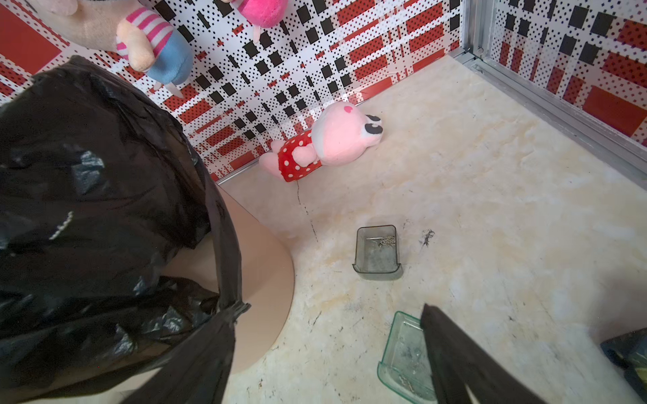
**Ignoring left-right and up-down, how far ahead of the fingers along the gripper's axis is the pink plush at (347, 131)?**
The pink plush at (347, 131): 11.3in.

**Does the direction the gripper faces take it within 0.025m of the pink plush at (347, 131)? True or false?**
false

